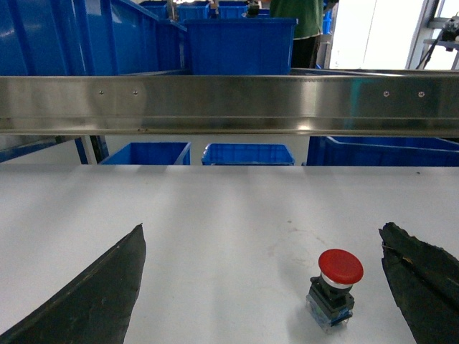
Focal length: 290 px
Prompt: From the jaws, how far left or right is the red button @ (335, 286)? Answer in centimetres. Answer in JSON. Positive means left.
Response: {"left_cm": -7.8}

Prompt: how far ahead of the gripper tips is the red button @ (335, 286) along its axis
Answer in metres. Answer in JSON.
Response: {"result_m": 0.094}

